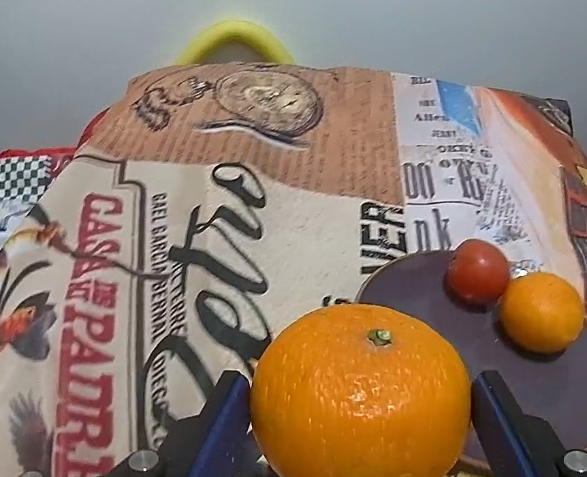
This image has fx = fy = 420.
Estimate how far from the lens the spot at 211,169 is.

0.375 meters, roughly.

Estimate how far from the lens the spot at 555,79 is.

1.280 meters, roughly.

Estimate how far from the lens the spot at 559,58 is.

1.222 meters, roughly.

Estimate how far from the lens the spot at 277,183 is.

0.383 meters, roughly.

Estimate how far from the lens the spot at 43,53 is.

1.039 meters, roughly.

Estimate how far from the lens the spot at 371,142 is.

0.454 meters, roughly.

Range to the spot at 450,203?

Maybe 0.383 meters.

